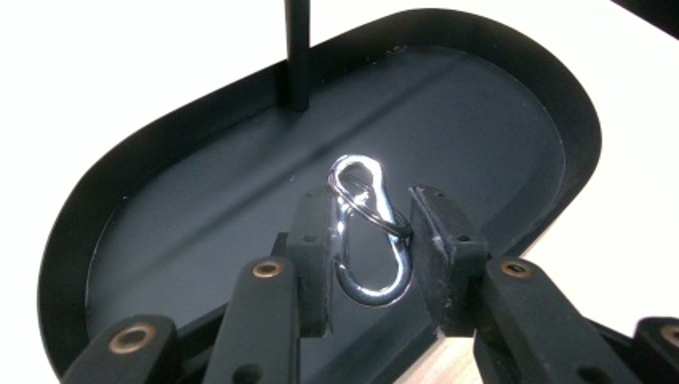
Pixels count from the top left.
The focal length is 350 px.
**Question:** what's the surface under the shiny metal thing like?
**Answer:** it's the flat, dark floor of a black tray with rounded ends.

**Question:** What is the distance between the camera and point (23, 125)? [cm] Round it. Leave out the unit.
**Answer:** 19

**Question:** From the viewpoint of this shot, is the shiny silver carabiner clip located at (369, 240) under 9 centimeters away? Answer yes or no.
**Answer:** no

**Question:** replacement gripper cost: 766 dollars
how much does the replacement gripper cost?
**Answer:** 766 dollars

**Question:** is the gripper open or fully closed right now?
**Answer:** open

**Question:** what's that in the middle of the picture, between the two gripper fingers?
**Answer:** it's a shiny silver carabiner clip with a thin metal ring on it.

